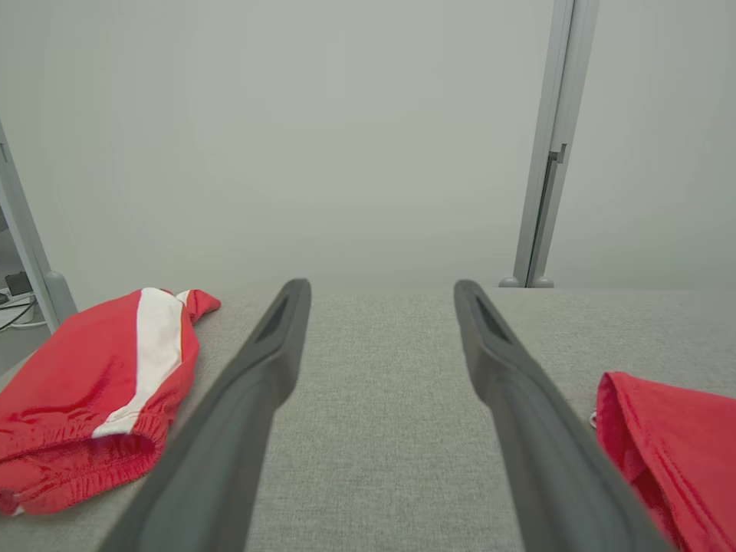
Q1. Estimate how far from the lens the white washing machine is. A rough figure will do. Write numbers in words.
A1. White washing machine not visible.

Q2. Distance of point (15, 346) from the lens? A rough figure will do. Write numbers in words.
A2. One thousand thirty-five millimetres.

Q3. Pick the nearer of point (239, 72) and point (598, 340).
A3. Point (598, 340).

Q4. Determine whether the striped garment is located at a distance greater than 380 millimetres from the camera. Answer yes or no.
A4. No.

